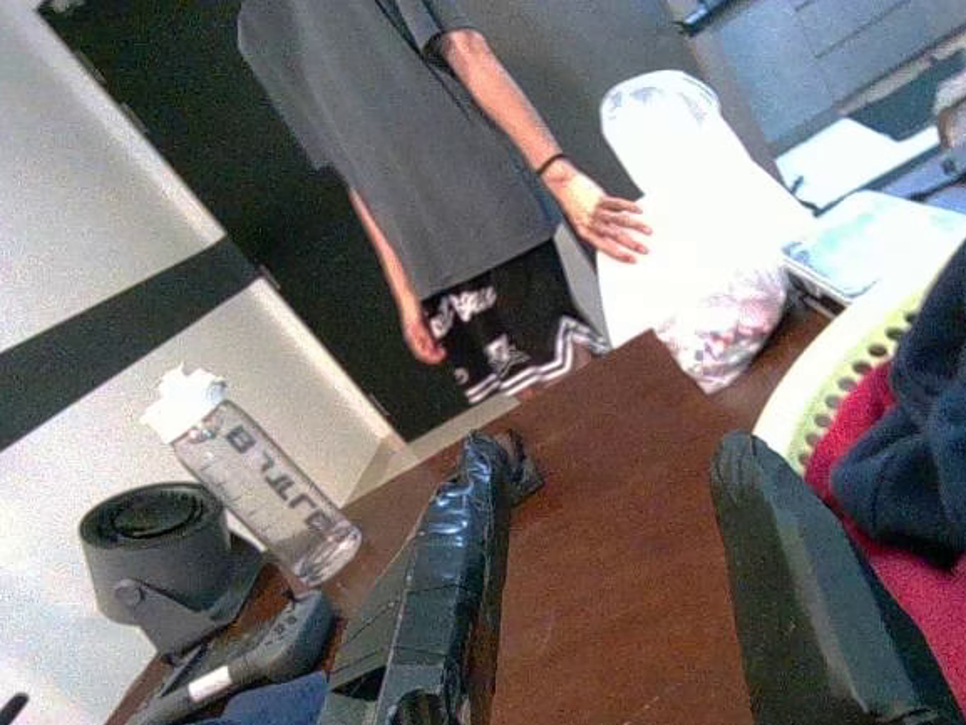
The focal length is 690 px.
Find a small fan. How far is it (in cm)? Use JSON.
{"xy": [161, 553], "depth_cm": 66.8}
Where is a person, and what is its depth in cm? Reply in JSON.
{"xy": [417, 151], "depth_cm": 108.6}
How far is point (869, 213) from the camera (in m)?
0.507
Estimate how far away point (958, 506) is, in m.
0.156
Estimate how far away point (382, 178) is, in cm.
111.9
